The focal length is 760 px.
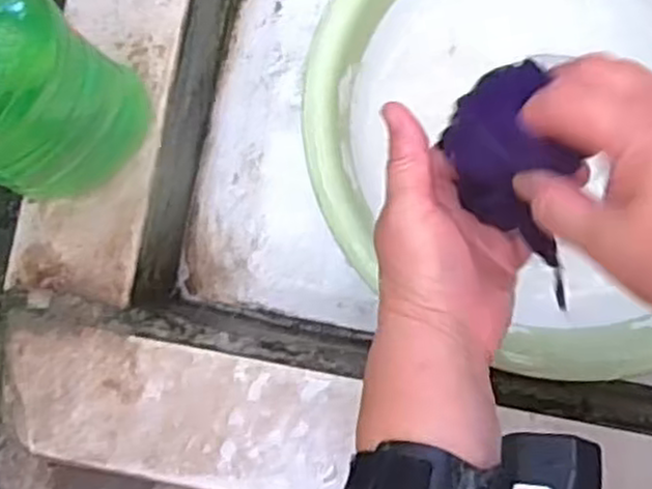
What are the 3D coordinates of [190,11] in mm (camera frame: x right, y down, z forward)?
(-102, -175, 561)

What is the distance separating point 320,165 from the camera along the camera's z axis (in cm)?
54.0

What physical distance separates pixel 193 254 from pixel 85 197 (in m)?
0.127

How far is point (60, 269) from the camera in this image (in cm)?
55.2

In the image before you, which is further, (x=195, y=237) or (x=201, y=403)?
(x=195, y=237)

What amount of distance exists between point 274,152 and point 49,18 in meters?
0.290

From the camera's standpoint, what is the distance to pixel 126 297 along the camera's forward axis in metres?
0.552

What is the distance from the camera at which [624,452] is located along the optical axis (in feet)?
1.638

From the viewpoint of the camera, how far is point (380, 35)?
604 millimetres

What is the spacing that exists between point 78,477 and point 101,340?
0.492 feet

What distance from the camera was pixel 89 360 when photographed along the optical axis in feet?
1.784

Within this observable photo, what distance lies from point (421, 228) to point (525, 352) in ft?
0.700

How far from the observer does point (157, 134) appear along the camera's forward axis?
21.80 inches

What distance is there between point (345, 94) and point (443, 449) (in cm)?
31.1

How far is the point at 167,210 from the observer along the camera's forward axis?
0.608 meters

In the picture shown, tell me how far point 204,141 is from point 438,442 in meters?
0.416

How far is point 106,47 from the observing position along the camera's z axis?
549 mm

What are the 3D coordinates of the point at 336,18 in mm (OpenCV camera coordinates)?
(7, -163, 536)

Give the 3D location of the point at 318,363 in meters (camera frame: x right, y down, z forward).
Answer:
(-0.005, 0.081, 0.535)
